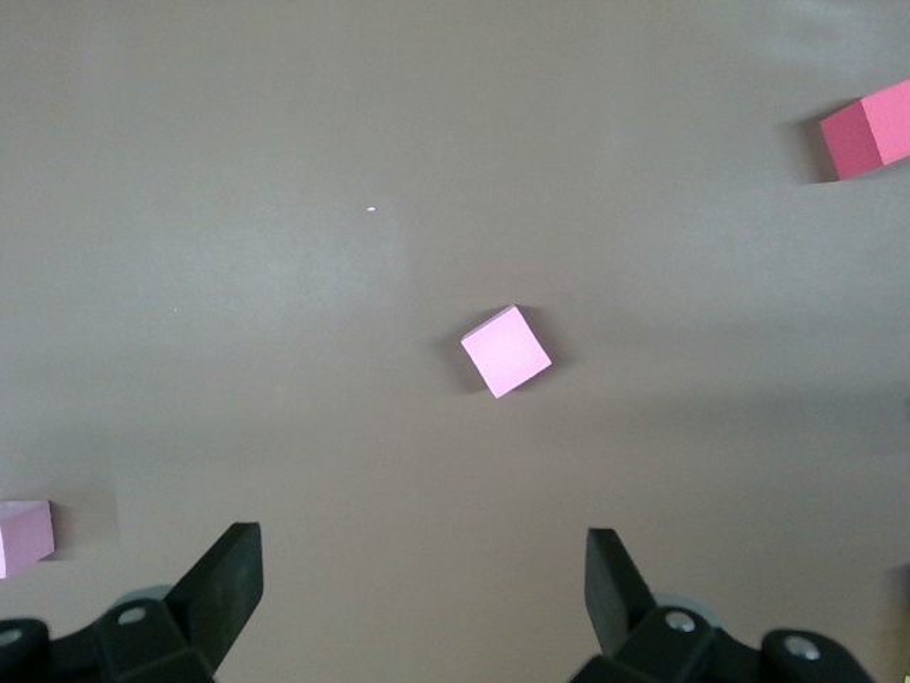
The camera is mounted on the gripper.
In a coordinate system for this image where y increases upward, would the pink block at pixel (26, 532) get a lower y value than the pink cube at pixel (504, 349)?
yes
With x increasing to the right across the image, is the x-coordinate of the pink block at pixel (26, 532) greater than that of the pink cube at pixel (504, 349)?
no
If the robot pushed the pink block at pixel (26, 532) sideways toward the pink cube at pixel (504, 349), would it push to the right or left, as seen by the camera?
right
